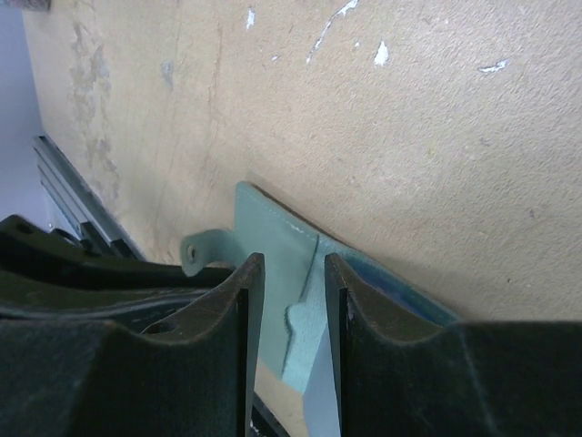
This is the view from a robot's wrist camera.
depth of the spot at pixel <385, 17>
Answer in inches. 4.6 in, roughly.
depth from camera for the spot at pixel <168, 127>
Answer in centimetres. I'd estimate 23.7 cm.
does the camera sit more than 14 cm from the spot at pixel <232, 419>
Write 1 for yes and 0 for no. 0
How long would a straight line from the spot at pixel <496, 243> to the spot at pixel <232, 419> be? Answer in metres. approx 0.091 m
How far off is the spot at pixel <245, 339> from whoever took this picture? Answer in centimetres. I'd estimate 10.0 cm.
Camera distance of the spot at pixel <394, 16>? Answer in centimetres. About 11.4 cm from the camera.
